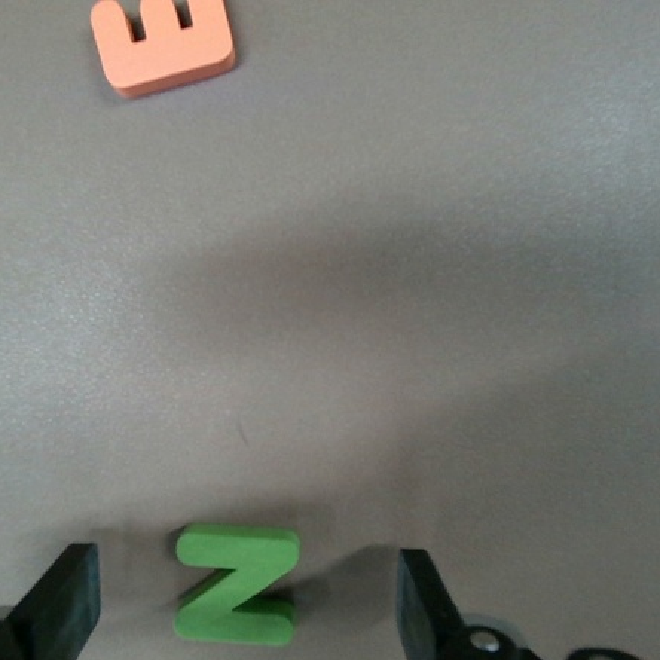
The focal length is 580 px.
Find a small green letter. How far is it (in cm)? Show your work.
Location: (225, 610)
Opposite edges: (232, 641), (239, 527)
Apparent size = sqrt((239 - 232)**2 + (641 - 527)**2) = 114 px
Real size ~ 3.0 cm
Distance = focal length * real size / apparent size = 580 * 3.0 / 114 = 15.3 cm
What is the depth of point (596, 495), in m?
0.153
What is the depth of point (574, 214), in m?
0.146
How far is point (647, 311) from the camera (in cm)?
14.8
